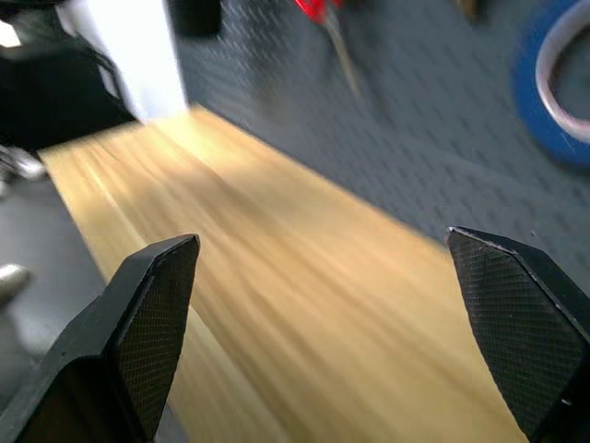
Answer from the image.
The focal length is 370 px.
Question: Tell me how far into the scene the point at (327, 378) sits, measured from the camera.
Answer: Maybe 10.7 inches.

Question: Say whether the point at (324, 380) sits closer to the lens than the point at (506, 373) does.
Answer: No.

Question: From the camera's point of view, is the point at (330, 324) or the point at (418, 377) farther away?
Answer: The more distant is the point at (330, 324).

